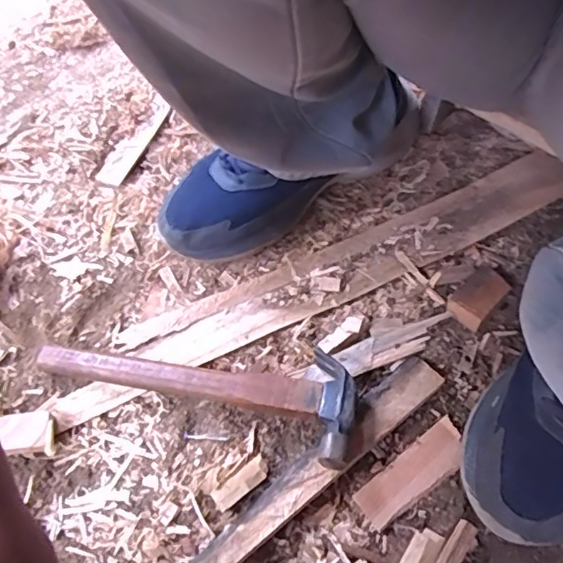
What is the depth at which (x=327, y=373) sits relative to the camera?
1.559 feet

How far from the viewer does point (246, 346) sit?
0.488 meters

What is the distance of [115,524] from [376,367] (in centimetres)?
24.7

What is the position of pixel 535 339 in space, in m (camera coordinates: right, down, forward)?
(0.156, 0.036, 0.336)

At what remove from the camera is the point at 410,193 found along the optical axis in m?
0.565

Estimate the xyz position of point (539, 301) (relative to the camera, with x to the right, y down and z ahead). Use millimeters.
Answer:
(176, 14, 374)

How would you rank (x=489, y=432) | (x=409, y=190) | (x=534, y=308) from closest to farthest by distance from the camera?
(x=534, y=308)
(x=489, y=432)
(x=409, y=190)

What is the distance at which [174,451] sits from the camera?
0.450m

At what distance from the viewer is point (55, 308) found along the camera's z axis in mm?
521

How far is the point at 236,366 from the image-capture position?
0.482m

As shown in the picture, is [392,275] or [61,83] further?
[61,83]

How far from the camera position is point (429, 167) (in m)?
0.571

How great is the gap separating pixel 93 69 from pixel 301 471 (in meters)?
0.546

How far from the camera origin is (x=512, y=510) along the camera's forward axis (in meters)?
0.381

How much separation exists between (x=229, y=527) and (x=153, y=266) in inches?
9.82

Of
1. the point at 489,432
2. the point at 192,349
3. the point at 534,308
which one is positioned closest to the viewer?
the point at 534,308

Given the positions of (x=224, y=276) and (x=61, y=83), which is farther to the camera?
(x=61, y=83)

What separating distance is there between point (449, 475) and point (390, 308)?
0.150m

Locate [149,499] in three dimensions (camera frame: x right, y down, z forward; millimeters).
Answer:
(-105, 173, 435)

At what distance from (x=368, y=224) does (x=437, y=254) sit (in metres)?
0.076

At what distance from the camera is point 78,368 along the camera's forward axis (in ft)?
1.540

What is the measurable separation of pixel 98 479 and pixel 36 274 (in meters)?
0.210
